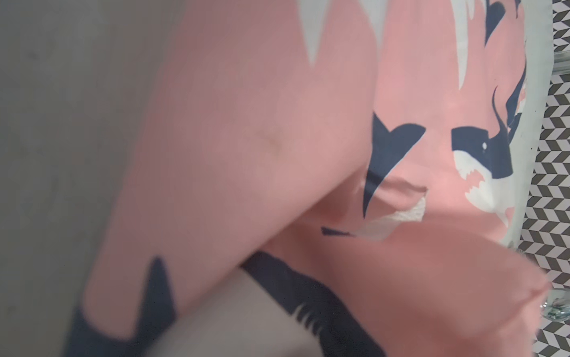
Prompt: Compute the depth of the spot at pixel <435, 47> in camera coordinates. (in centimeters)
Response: Roughly 11.5 cm

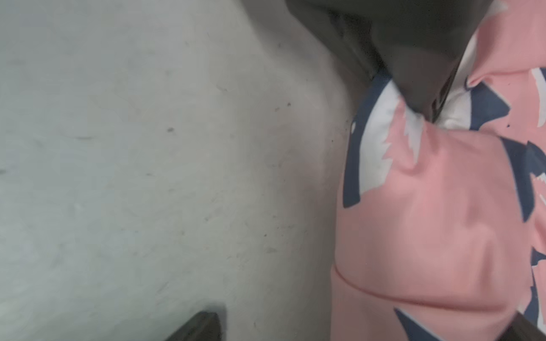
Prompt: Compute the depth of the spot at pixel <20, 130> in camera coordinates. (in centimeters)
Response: Roughly 9.6 cm

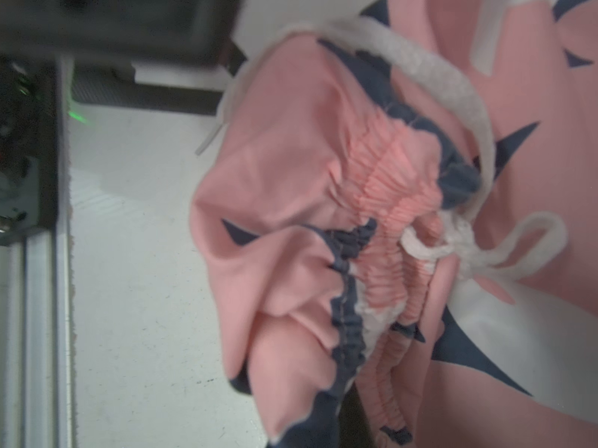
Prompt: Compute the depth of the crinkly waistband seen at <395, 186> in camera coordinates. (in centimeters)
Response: Roughly 7.6 cm

